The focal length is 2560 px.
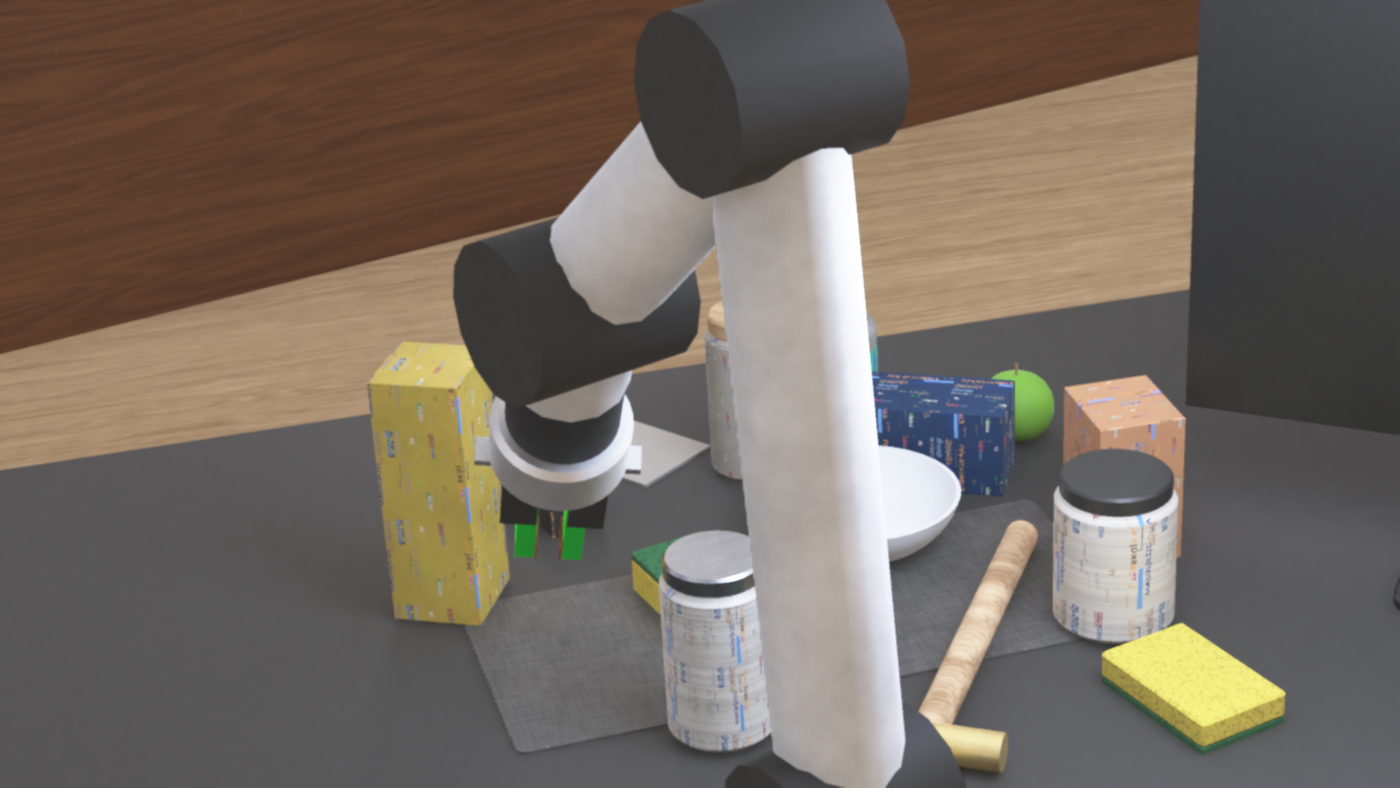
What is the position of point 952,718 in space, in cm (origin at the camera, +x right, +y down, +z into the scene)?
(17.4, 22.4, 176.7)

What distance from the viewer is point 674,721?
1.775 metres

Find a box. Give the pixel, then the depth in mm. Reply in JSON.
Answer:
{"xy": [437, 485], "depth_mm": 1893}

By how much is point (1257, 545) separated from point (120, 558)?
2.972ft

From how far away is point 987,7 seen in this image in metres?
5.348

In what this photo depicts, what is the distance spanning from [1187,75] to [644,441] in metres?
3.614

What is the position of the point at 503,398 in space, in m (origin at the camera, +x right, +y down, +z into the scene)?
(-0.107, 0.002, 1.393)

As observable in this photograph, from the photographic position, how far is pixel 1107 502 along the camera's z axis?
1818 millimetres

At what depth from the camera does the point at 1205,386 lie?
1.963m

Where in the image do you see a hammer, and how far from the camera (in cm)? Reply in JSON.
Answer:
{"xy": [973, 651], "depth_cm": 182.9}

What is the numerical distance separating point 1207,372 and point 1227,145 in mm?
186

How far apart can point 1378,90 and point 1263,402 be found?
26.6 centimetres

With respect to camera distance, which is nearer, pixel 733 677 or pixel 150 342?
pixel 733 677

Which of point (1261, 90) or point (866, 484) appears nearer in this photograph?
point (866, 484)

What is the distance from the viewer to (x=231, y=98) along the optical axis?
181.02 inches

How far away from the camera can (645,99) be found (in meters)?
1.274

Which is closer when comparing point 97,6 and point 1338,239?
point 1338,239

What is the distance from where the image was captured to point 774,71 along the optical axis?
3.985 ft

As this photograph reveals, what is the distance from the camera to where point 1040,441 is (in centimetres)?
217.1
